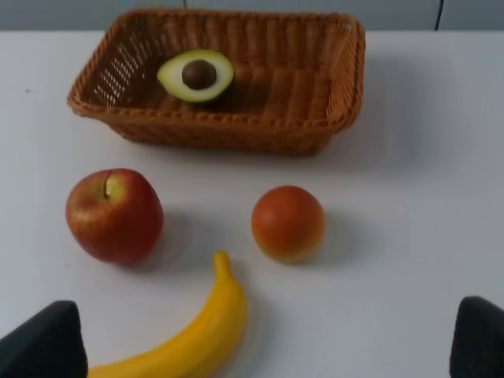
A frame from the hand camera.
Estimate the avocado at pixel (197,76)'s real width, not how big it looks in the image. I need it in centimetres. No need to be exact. 9 centimetres or so.
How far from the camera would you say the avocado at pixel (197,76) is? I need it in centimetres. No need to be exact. Somewhere near 54 centimetres.
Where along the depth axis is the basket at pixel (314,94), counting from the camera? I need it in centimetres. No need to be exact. It's roughly 57 centimetres from the lens.
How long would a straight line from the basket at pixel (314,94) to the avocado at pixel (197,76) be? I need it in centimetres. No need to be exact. Roughly 14 centimetres.
